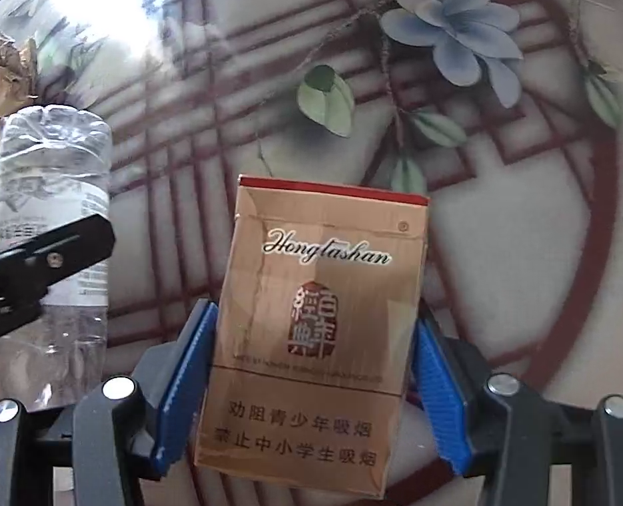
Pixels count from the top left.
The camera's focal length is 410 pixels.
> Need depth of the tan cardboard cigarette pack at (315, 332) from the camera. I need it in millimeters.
109 millimeters
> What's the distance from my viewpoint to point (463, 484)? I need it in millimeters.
128 millimeters
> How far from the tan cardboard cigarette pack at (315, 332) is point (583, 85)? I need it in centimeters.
16.4 centimeters
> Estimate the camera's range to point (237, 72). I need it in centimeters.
20.0 centimeters
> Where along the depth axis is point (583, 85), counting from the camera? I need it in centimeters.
14.9 centimeters
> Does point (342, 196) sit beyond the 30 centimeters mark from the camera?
no
